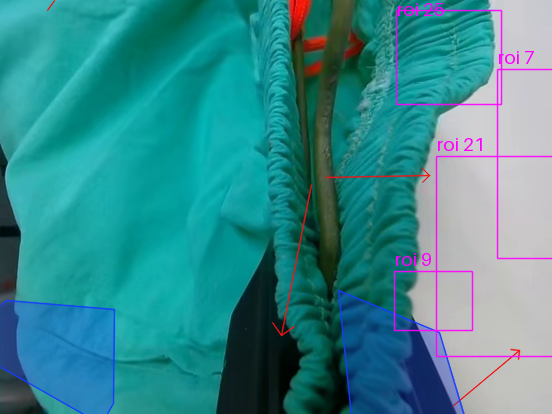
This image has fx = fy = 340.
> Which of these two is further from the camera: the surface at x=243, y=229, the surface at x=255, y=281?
surface at x=243, y=229
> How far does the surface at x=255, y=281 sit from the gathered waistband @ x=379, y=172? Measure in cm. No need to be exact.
3
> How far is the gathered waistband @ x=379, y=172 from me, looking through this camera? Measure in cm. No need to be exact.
7
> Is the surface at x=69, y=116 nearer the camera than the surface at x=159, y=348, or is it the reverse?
surface at x=159, y=348
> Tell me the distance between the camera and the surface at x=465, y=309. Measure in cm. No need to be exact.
18
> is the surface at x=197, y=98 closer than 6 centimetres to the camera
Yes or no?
no
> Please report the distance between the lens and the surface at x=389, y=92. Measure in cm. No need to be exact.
8
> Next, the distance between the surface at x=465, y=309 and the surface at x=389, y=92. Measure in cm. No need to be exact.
14
